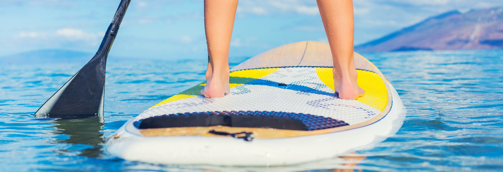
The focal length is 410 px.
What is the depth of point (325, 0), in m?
1.16
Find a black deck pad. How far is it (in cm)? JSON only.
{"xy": [241, 120], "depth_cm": 92.5}
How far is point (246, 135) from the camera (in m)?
0.88
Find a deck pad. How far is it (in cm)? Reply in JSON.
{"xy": [278, 99], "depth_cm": 117.6}
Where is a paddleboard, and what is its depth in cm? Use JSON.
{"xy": [265, 115], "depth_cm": 95.0}
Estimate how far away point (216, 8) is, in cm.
116.4
